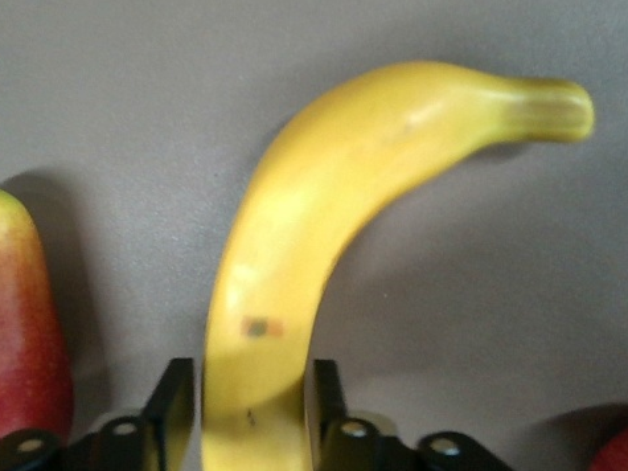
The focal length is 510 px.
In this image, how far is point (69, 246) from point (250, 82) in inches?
3.62

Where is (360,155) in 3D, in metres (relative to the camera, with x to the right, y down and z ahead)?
(0.013, -0.022, 0.143)

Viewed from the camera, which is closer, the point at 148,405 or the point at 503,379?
the point at 148,405

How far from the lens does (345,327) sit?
0.184 m

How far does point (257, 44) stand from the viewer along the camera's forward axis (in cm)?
17.3

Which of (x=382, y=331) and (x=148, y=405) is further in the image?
(x=382, y=331)

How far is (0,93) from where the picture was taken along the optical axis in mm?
183

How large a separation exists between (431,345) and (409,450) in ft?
0.208

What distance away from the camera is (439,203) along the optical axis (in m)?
0.175

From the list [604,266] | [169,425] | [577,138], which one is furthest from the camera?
[604,266]

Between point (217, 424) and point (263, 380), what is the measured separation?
20 millimetres

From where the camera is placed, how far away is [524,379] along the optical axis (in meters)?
0.181

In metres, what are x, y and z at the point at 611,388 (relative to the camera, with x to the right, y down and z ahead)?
(0.099, 0.051, 0.179)

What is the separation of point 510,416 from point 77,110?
18.9 centimetres

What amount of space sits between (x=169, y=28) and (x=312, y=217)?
90mm

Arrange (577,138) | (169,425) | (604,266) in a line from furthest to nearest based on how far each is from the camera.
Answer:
(604,266), (577,138), (169,425)

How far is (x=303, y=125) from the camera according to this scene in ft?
0.492

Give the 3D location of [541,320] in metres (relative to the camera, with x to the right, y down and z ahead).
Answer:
(0.076, 0.028, 0.177)

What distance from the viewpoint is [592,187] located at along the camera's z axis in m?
0.170

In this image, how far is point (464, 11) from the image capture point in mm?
166

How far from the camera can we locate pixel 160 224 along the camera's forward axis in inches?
7.26

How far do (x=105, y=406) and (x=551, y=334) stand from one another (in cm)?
16.5
